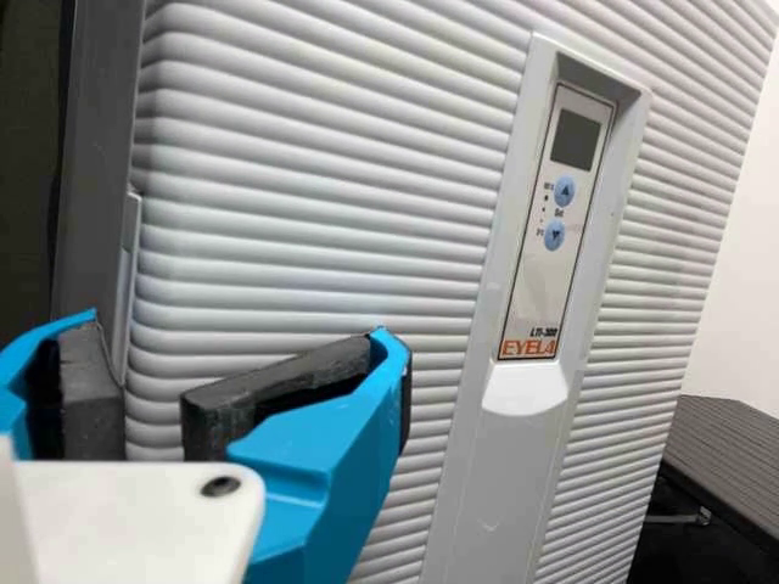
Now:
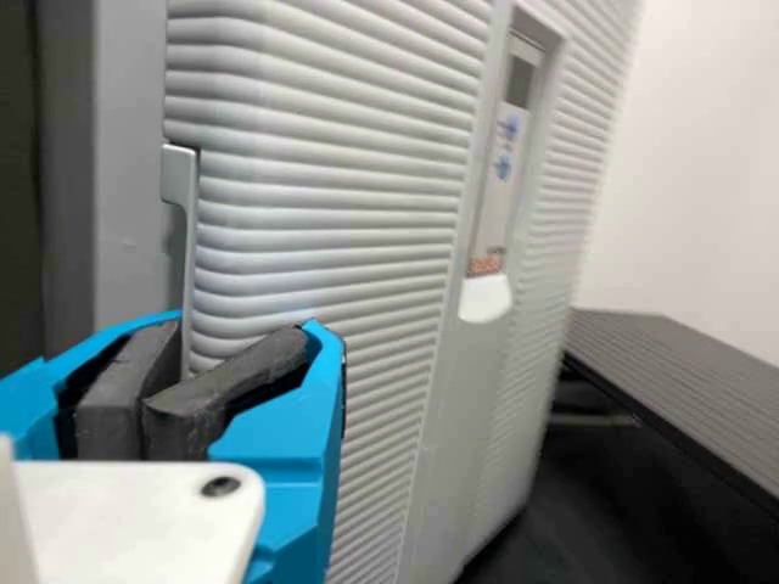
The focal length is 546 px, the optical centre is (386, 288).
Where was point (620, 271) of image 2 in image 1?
[703, 353]
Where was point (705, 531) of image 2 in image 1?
out of view
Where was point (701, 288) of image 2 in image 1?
out of view
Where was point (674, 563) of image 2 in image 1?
out of view
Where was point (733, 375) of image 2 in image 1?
out of view
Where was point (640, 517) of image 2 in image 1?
out of view
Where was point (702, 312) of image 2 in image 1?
out of view
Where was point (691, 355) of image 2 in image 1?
out of view
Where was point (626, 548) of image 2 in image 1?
out of view
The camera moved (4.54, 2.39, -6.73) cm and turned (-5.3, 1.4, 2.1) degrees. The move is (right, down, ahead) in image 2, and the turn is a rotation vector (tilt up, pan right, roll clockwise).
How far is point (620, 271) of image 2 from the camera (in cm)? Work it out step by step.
In image 1: (703, 353)
Lens distortion: small
Without the rotation = (703, 353) rotated by (5.3, -1.4, -2.1) degrees = (685, 290)
Shift in x = 685 - 620 = 65 px
Pixels from centre = 685 - 386 = 299 px
Depth = (focal length * move right - pixels from centre * move ahead) / shift = (546 * 4.54 - 299 * (-6.73)) / 65 = (2478.84 - (-2012.27)) / 65 = 4491.11 / 65 = 69.1 cm
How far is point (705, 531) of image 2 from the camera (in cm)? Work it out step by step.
In image 1: out of view, so can't triangulate
Depth by eye ≈ 48.1 cm
